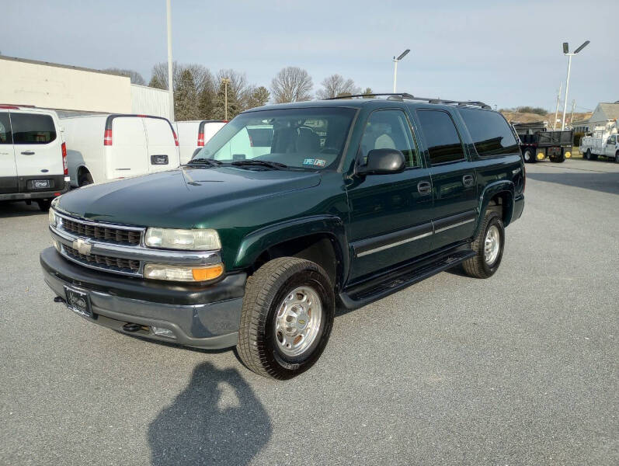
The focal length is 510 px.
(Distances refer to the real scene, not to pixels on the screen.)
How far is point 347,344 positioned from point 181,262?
1.70m

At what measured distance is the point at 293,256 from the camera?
12.6 ft

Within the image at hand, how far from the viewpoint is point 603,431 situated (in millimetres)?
2873

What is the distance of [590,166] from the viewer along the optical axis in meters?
27.8

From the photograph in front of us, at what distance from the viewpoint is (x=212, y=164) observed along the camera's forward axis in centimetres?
445

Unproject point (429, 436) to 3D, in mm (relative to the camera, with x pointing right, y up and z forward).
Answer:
(661, -1123, 2840)

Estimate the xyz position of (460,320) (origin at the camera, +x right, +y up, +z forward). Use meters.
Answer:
(1.36, -0.79, 4.63)

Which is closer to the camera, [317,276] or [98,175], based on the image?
[317,276]

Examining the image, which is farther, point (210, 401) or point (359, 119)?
point (359, 119)

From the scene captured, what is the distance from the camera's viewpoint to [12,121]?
30.8 ft

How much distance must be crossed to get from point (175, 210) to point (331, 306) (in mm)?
1331

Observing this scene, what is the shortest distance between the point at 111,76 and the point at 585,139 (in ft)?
101

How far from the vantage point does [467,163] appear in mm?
5285

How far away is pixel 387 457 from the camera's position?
2652 mm

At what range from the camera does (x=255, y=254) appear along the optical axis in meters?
3.17

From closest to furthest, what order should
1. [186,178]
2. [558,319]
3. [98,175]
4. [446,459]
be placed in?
[446,459]
[186,178]
[558,319]
[98,175]

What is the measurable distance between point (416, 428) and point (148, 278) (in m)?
1.78

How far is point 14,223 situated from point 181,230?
308 inches

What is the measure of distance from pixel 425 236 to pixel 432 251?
353 mm

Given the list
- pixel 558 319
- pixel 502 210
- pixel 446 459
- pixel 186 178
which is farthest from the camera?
pixel 502 210

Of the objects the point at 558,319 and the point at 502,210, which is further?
the point at 502,210

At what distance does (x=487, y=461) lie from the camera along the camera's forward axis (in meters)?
2.62

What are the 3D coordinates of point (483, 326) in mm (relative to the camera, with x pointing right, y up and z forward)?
(1516, -816, 4477)
